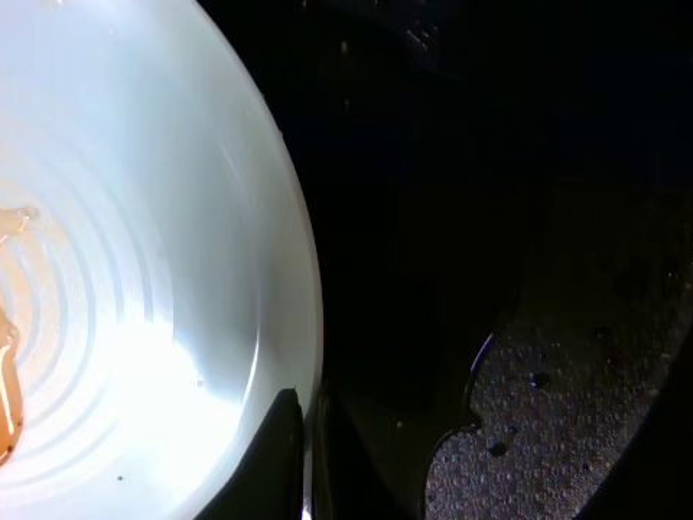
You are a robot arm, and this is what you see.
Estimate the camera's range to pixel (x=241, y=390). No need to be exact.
0.11 m
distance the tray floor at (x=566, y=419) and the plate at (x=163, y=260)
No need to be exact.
0.11 m
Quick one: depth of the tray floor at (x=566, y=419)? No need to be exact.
0.12 m
